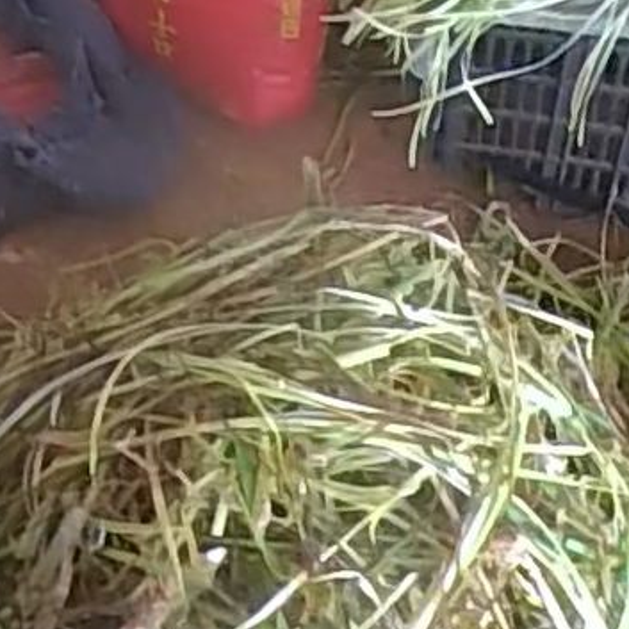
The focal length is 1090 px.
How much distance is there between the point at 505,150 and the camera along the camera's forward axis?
123.1 cm

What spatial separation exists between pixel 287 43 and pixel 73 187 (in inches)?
12.57

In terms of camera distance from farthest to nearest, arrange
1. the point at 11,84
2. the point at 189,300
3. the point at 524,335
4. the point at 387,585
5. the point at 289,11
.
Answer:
the point at 11,84, the point at 289,11, the point at 524,335, the point at 189,300, the point at 387,585

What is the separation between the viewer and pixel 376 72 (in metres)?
1.420

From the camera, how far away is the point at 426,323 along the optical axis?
2.370 feet

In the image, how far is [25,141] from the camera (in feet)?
3.915

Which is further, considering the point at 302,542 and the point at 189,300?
the point at 189,300

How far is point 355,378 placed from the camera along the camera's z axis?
2.162 feet

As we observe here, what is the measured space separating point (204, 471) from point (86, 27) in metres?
0.887

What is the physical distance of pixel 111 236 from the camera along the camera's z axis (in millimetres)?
1193

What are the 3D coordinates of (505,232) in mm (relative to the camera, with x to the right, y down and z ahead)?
(214, -92, 1215)

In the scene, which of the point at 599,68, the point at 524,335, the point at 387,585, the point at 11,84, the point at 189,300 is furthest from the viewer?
the point at 11,84

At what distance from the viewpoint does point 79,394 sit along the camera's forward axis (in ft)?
2.319

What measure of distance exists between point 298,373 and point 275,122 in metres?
0.765

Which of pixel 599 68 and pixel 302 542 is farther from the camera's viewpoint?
pixel 599 68

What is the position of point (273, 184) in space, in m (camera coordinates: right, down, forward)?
(-0.047, -0.151, 1.266)

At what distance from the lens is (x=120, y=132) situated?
132.9 cm

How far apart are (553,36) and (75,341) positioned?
61.3 centimetres

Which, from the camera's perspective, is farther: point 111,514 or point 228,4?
point 228,4

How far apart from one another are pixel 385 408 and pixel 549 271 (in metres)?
0.577

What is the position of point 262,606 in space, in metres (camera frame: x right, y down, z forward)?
(-0.028, 0.159, 0.607)

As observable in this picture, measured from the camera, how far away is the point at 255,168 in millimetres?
1296

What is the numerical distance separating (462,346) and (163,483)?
0.217 meters
